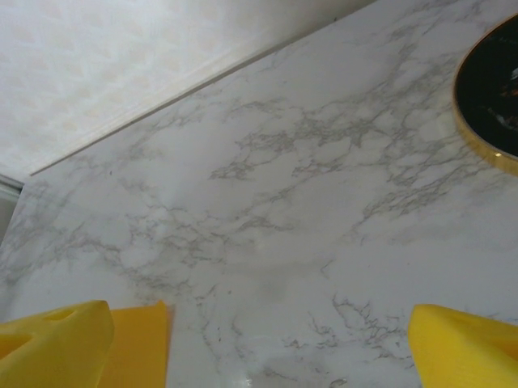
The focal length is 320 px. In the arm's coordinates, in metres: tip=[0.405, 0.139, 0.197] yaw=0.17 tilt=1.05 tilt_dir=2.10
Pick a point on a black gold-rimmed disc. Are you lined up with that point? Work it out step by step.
Black gold-rimmed disc: pixel (486, 78)
Where the gripper would land if lowered straight down: (391, 354)
Error right in the image ~ 0.114 m
Error up in the image ~ 0.189 m
Image right, in the arm's axes = (cos(yaw), sin(yaw)) = (cos(0.17), sin(0.17)) = (0.986, 0.169)
Image up, in the arm's axes = (-sin(yaw), cos(yaw)) = (-0.169, 0.986)
Move = error right * image right + error up * image up = 0.114 * (0.986, 0.169) + 0.189 * (-0.169, 0.986) = (0.080, 0.206) m
New position = tip + move = (0.405, 0.139) + (0.080, 0.206) = (0.485, 0.345) m
Length of the move = sqrt(0.080**2 + 0.206**2) = 0.221 m
Lined up (within 0.02 m)? 0.221 >= 0.02, so no
